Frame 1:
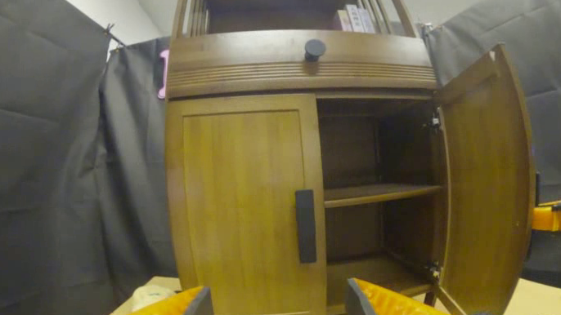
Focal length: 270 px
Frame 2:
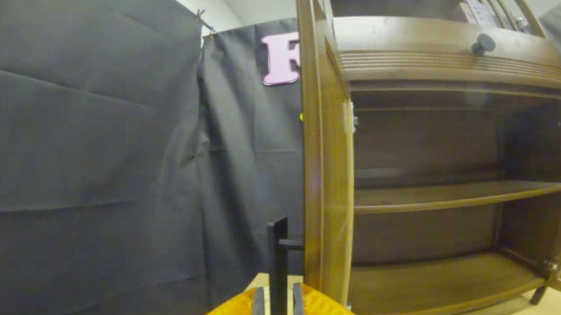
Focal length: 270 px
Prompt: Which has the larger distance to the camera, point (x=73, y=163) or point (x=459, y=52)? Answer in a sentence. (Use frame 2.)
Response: The farther one is point (x=73, y=163).

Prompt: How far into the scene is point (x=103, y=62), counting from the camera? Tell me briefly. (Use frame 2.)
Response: Somewhere near 656 mm.

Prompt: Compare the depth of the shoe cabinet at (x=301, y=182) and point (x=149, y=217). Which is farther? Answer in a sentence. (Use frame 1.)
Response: That's point (x=149, y=217).

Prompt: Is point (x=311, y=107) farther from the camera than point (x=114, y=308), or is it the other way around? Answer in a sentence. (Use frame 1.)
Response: Point (x=114, y=308), it's more distant.

